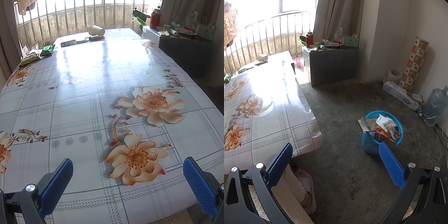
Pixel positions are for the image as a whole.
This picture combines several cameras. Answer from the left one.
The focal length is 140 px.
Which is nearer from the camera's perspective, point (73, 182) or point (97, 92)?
point (73, 182)

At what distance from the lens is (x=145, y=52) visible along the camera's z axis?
17.65 inches

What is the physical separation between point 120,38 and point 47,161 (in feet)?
2.329

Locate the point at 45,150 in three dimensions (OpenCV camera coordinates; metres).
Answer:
(-0.114, 0.062, 0.207)

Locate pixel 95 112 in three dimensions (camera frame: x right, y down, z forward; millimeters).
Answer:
(-31, 2, 259)

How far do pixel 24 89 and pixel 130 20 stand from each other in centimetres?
215.1

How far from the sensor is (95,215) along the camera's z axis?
13.8 centimetres

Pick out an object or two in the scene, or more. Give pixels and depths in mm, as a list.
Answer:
- flowered table (87, 95): 296 mm
- tipped paper cup (96, 30): 728 mm
- flat white pack (68, 43): 595 mm

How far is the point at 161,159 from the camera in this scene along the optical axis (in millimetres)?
186

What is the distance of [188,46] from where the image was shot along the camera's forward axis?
0.890m

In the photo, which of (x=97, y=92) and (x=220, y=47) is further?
(x=220, y=47)

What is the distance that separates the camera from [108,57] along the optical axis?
1.391 feet

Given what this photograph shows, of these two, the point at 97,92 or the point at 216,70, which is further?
the point at 216,70

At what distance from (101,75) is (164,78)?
0.522ft

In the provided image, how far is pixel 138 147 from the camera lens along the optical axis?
0.203 m

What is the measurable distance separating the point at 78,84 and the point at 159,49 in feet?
1.124

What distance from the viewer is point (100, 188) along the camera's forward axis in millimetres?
164

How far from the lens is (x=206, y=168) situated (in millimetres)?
164
